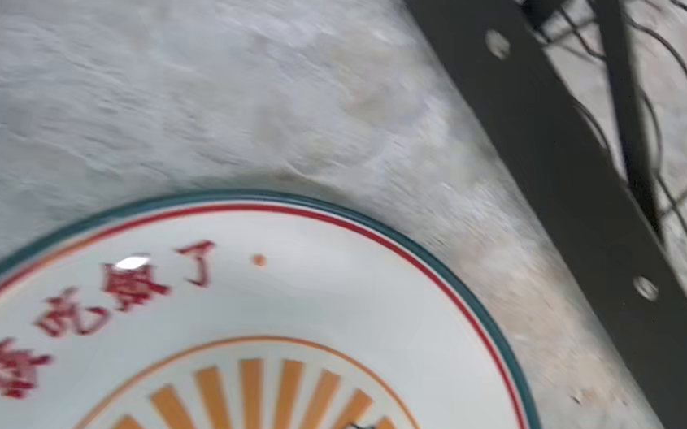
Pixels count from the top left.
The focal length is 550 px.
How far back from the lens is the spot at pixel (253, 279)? That's 205mm.
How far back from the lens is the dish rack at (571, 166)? That's 184mm.
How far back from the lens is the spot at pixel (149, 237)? That's 192mm.
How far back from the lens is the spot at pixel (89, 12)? That's 226mm.
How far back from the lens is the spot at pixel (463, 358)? That's 201mm.
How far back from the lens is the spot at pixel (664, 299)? That's 169mm.
